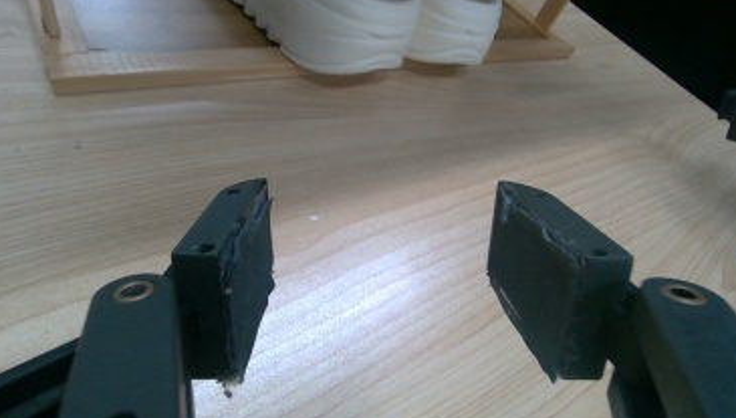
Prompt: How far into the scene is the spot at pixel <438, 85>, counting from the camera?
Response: 13.3 inches.

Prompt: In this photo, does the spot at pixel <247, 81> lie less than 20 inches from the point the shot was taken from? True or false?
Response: True.

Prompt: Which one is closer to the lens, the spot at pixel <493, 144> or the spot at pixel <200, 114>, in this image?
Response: The spot at pixel <200, 114>.

